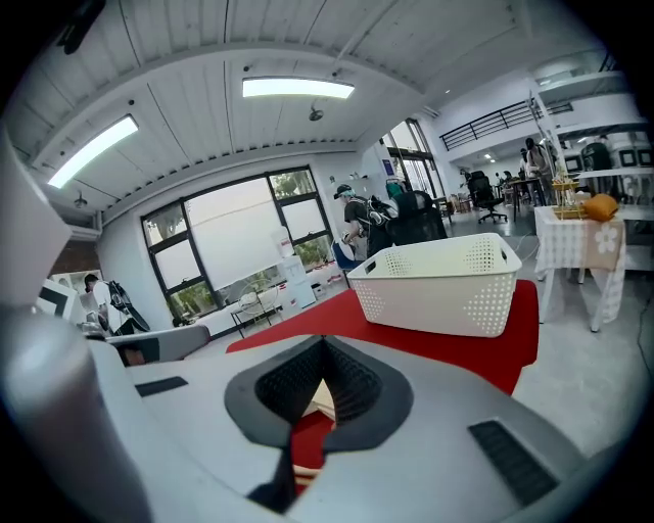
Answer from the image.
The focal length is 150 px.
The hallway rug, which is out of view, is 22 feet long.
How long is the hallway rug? 22 feet
Range to the point at [440, 286]? approx. 0.23 metres
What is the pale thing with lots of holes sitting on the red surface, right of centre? A white plastic basket
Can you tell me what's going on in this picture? A gripper's wide-angle camera looks out over a bright, high-ceilinged workspace, with a red-covered surface just ahead and people, chairs and large windows further back.
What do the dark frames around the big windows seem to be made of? Probably metal
